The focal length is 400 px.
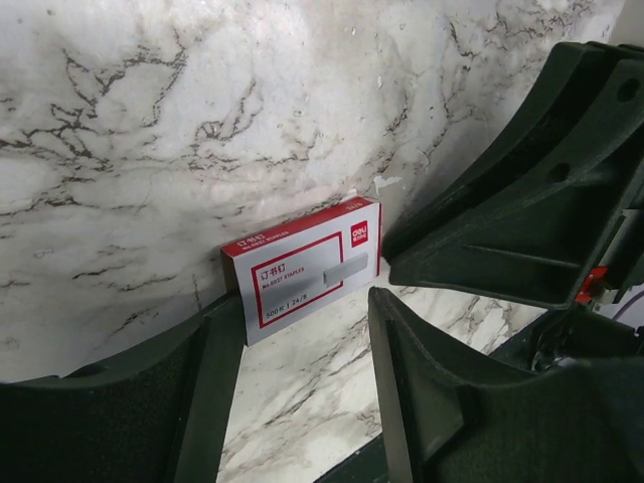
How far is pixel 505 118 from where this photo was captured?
0.24 metres

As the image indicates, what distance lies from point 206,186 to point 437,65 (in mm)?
123

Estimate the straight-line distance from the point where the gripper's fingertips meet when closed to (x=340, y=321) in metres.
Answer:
0.05

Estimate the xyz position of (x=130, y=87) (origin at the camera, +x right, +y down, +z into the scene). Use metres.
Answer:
(-0.053, -0.043, 0.105)

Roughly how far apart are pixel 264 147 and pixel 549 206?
0.12 meters

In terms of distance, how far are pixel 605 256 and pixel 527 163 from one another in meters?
0.05

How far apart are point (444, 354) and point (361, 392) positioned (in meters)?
0.16

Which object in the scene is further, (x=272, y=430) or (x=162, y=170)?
(x=272, y=430)

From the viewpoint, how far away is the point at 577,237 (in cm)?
16.5

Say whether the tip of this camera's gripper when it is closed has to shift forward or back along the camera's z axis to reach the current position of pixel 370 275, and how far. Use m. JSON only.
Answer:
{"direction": "forward", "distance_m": 0.033}

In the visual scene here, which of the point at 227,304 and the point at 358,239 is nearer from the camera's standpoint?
the point at 227,304

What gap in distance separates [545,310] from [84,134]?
450 millimetres

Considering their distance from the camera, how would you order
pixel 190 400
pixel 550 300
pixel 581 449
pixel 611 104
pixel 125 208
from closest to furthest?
pixel 581 449, pixel 190 400, pixel 125 208, pixel 611 104, pixel 550 300

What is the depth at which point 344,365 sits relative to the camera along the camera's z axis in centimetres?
21.3

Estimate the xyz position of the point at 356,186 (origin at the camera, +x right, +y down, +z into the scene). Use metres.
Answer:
(0.014, -0.026, 0.174)

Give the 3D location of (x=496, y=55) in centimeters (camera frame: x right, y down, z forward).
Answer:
(9.2, -10.3, 21.0)

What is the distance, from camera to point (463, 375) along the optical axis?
6.7cm

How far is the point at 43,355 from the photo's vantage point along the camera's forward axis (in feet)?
0.37

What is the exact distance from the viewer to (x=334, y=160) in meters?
0.16

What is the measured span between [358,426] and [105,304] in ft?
0.59

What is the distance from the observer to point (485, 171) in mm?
175

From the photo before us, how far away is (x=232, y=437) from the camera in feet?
0.57

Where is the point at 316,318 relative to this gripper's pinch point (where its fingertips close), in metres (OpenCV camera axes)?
(0.003, 0.015, 0.036)

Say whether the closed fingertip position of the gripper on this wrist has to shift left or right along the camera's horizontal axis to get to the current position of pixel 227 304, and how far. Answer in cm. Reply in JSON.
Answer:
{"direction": "left", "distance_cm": 2.3}

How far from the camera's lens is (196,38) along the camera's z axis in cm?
11.2

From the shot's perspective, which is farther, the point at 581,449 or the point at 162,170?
the point at 162,170

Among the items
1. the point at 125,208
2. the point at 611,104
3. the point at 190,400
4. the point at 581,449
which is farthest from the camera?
the point at 611,104
